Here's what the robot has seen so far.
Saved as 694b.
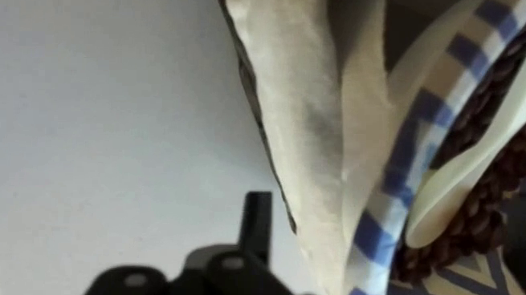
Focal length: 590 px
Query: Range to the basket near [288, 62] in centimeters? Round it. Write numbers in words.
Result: sixteen centimetres
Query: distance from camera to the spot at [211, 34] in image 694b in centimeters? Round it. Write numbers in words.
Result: twenty-three centimetres
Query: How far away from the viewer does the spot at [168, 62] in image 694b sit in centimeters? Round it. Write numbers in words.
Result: twenty-three centimetres
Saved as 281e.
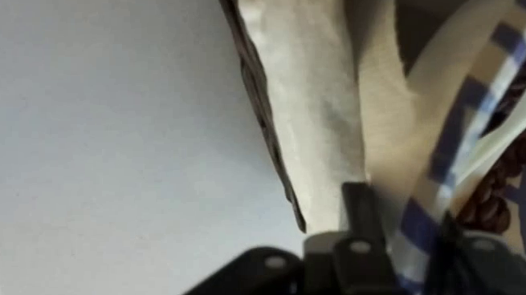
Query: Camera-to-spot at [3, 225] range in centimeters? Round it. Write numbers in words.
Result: twenty-three centimetres
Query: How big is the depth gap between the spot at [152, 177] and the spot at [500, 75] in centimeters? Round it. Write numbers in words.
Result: twelve centimetres
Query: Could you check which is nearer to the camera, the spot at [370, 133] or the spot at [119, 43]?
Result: the spot at [370, 133]
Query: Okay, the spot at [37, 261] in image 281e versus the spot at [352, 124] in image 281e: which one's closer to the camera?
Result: the spot at [352, 124] in image 281e
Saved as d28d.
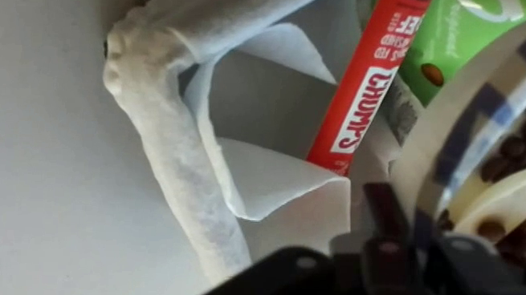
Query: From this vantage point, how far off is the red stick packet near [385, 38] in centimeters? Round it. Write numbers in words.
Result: twenty-four centimetres
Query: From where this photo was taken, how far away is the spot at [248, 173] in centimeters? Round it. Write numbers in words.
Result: twenty-four centimetres
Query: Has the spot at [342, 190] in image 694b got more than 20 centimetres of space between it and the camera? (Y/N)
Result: N
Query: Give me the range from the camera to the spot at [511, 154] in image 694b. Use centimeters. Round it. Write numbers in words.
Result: twenty-two centimetres
